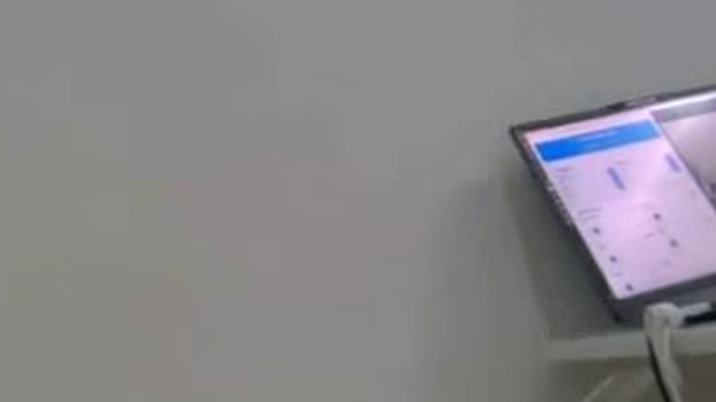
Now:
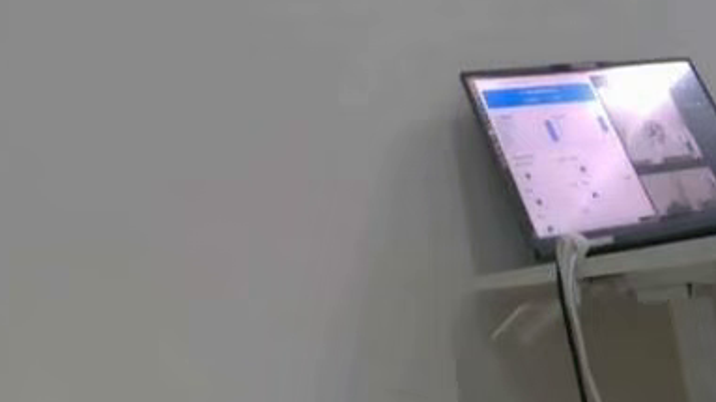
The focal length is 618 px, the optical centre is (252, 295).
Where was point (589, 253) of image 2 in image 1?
[684, 324]
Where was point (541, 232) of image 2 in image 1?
[619, 292]
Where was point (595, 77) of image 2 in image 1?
[656, 112]
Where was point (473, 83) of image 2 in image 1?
[524, 136]
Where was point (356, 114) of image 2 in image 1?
[402, 183]
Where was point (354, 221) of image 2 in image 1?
[412, 295]
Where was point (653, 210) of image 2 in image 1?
out of view
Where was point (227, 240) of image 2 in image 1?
[281, 330]
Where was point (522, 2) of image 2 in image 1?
[565, 42]
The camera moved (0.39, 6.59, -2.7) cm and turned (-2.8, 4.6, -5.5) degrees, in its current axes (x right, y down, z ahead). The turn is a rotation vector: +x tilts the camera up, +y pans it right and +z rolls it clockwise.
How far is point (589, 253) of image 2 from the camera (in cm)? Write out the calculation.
Same point in image 1: (684, 324)
Lens distortion: small
Corrected for the turn = (684, 324) rotated by (2.8, -4.6, 5.5) degrees = (610, 330)
Parallax in y = 330 − 253 = 77 px
Pixels from centre = 330 − 295 = 35 px
Depth = (focal length × move down − pixels from centre × move ahead) / parallax = (618 × 6.59 − 35 × (-2.7)) / 77 = (4072.62 − (-94.5)) / 77 = 4167.12 / 77 = 54.1 cm
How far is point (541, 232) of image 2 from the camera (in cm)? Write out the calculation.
Same point in image 1: (619, 292)
Lens distortion: small
Corrected for the turn = (619, 292) rotated by (2.8, -4.6, 5.5) degrees = (555, 294)
Parallax in y = 294 − 232 = 62 px
Pixels from centre = 294 − 295 = -1 px
Depth = (focal length × move down − pixels from centre × move ahead) / parallax = (618 × 6.59 − (-1) × (-2.7)) / 62 = (4072.62 − 2.7) / 62 = 4069.92 / 62 = 65.6 cm
